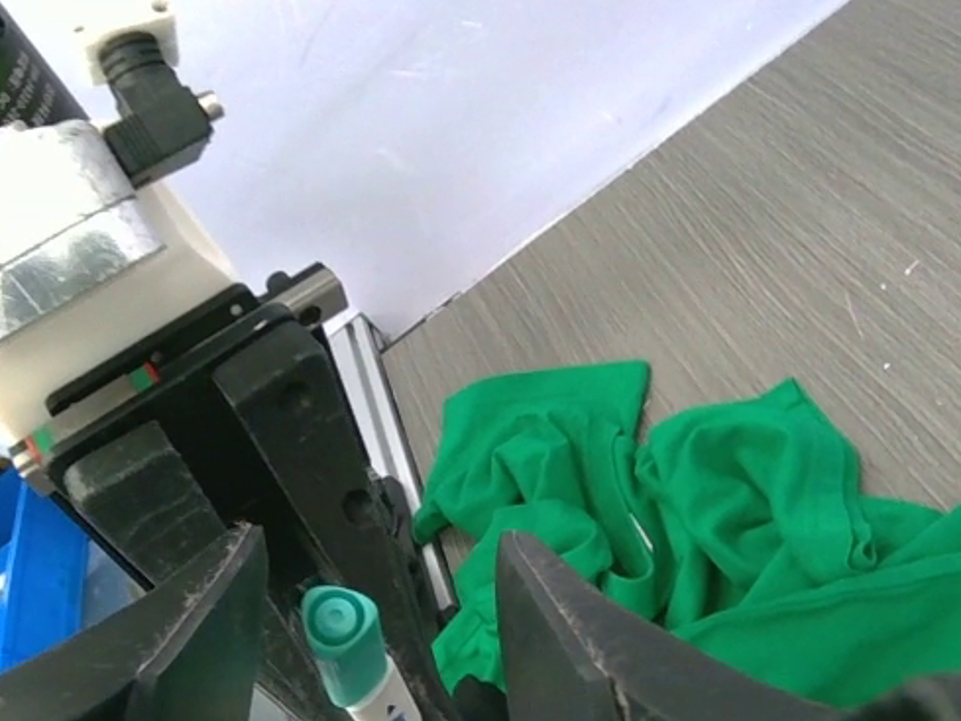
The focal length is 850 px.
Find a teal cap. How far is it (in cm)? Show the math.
Pixel: (342, 615)
Endpoints: (333, 587), (361, 699)
Span in pixels = √((361 - 333)² + (699 - 587)²) = 115 px
Actual span ≈ 2.5 cm
Depth = focal length · actual span / span in pixels = 850 · 2.5 / 115 = 18.5 cm
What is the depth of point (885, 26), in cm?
58.5
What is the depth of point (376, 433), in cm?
69.1
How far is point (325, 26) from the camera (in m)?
0.61
